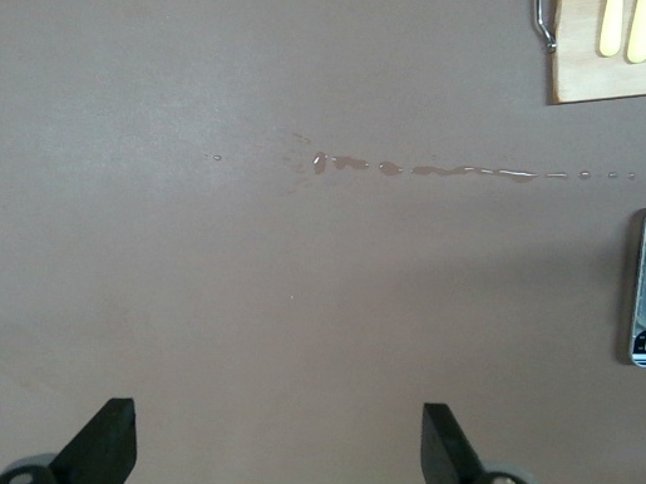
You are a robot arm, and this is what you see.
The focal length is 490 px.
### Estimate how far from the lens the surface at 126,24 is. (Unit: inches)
22.7 inches.

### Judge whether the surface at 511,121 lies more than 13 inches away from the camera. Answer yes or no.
Yes.

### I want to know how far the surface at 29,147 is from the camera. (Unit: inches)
23.8 inches.

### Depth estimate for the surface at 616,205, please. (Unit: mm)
603 millimetres.

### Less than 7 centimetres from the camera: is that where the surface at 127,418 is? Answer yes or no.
No.

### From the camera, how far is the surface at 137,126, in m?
0.597 metres.

